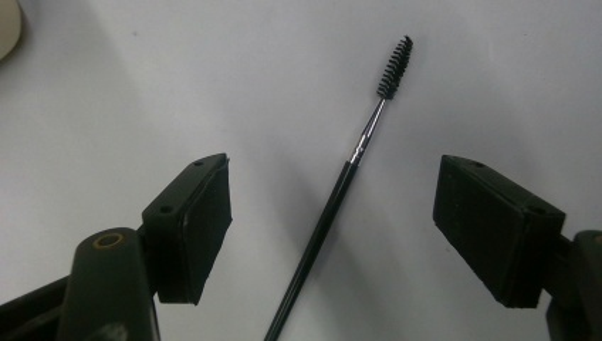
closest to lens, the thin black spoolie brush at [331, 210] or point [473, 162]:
point [473, 162]
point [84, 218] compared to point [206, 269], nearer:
point [206, 269]
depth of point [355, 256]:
0.141 metres
